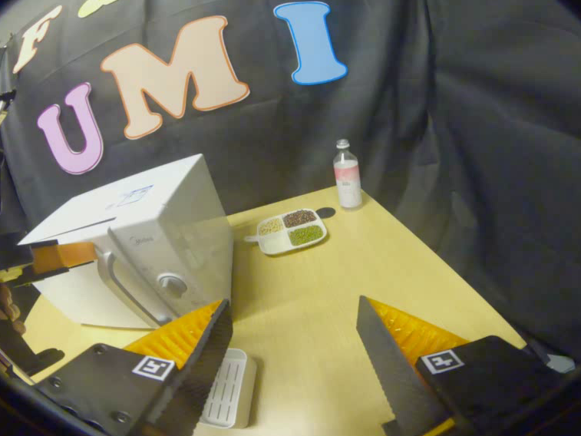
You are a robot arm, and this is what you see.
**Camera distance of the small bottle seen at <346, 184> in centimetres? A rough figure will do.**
55 centimetres.

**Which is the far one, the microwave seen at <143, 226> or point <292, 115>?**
Point <292, 115>.

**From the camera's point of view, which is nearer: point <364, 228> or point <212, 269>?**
Point <212, 269>.

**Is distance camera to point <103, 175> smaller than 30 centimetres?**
No.

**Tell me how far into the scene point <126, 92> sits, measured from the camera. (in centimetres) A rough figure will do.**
46 centimetres.

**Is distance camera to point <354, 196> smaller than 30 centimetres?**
No.

